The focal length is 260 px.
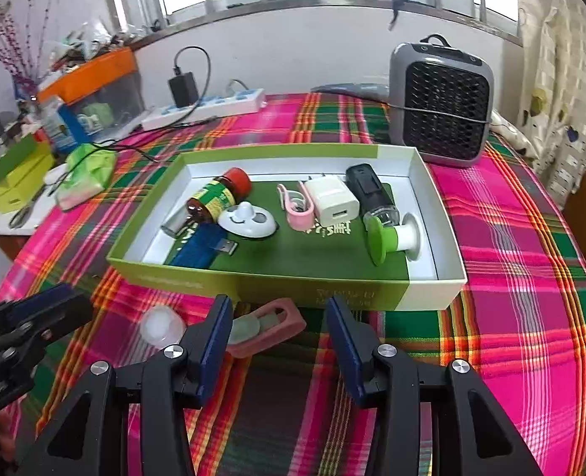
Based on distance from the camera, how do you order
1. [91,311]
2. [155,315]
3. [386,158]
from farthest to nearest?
[386,158] → [155,315] → [91,311]

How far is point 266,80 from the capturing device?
0.553 metres

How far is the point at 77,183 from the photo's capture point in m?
0.260

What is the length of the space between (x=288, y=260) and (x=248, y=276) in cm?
5.2

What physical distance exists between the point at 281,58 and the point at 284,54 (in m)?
0.013

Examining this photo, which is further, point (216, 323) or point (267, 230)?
point (267, 230)

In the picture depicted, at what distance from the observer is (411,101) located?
21.0 cm

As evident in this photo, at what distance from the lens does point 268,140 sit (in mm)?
310

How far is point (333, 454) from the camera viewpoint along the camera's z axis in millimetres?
97

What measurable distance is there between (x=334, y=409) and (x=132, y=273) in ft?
0.533

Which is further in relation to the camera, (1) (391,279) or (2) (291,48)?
(2) (291,48)

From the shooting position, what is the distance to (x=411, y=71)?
0.620 ft

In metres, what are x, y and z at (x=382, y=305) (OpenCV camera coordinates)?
(0.054, 0.040, 0.144)

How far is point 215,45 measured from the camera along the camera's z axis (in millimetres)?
483

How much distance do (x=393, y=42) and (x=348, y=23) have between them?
114 millimetres

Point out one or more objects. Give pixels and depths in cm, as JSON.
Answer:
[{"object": "shallow green-and-white cardboard box", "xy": [437, 291], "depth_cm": 12.7}]

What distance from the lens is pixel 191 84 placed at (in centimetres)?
40.4

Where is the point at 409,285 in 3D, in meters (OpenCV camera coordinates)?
(0.062, 0.025, 0.125)
